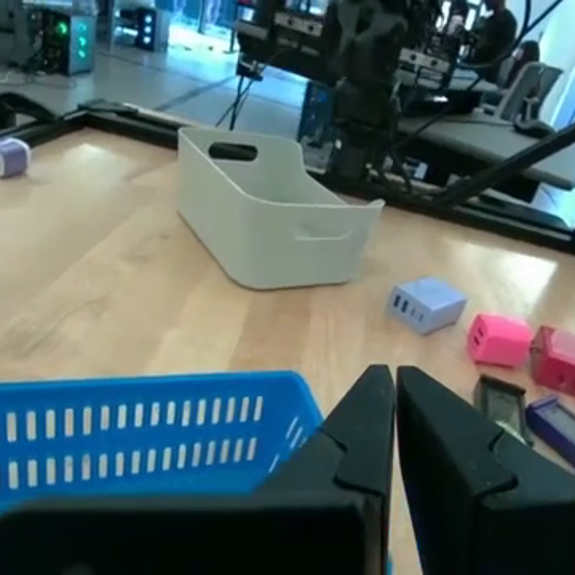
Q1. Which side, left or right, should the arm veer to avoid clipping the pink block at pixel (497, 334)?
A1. left

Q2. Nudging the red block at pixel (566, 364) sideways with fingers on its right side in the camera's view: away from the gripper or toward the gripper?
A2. toward the gripper

